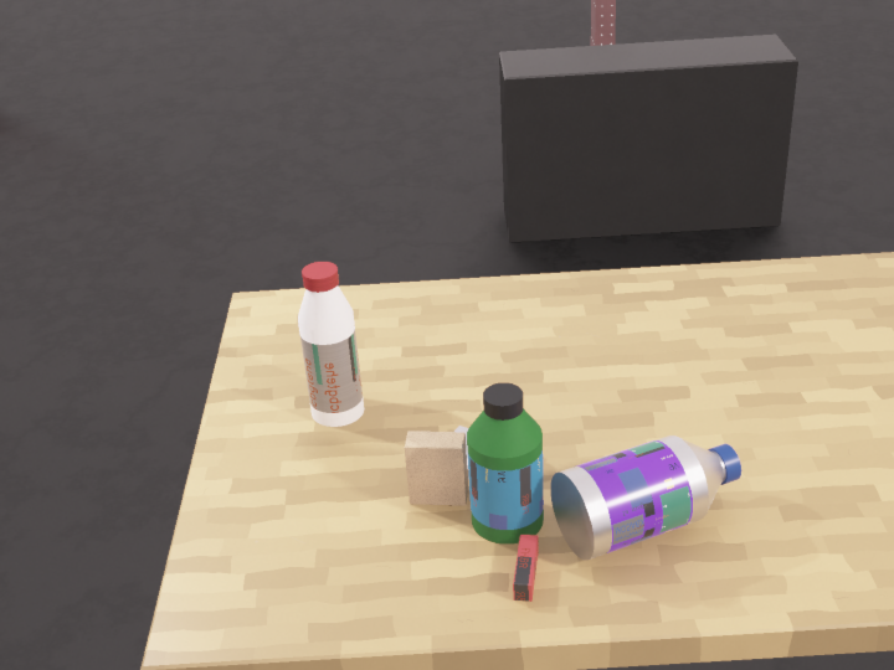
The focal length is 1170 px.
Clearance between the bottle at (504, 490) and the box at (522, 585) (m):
0.009
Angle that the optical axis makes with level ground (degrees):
33
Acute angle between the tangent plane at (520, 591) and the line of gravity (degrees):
1
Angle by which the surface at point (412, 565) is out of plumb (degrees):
90
